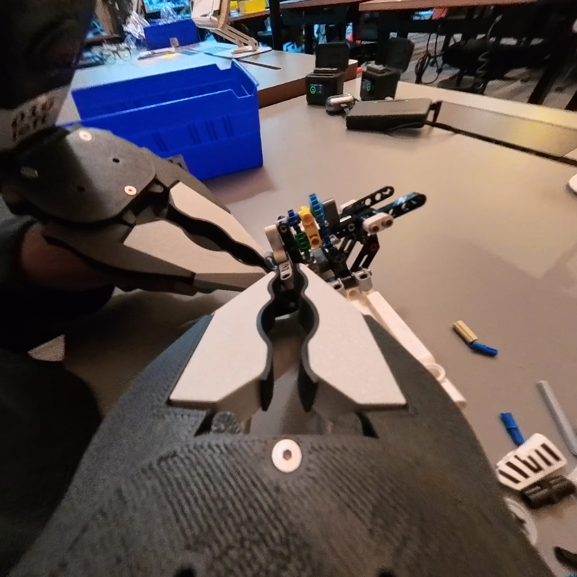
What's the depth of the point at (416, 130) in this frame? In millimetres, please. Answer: 413 mm
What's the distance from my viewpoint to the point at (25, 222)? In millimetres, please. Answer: 164 mm
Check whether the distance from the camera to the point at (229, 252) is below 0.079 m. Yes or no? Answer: no
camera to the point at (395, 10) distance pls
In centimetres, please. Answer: 159.6 cm
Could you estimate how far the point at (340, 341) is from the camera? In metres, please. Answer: 0.082 m
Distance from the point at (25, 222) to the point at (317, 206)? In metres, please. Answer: 0.198 m
